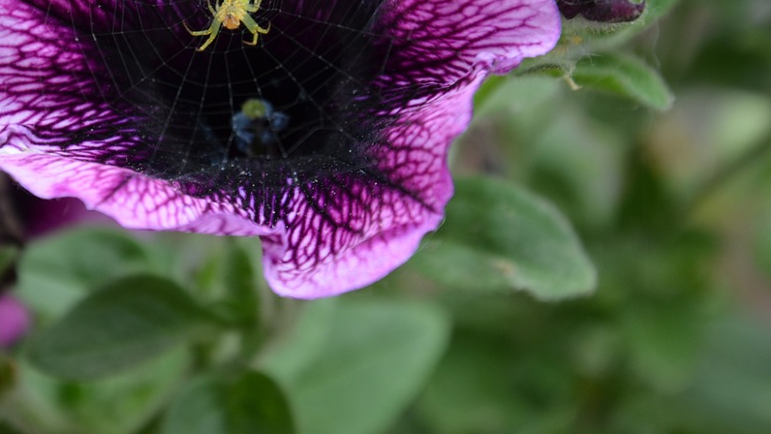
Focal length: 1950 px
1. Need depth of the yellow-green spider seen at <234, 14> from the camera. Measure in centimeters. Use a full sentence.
Relative to the camera, the yellow-green spider seen at <234, 14> sits at a depth of 21.3 cm.
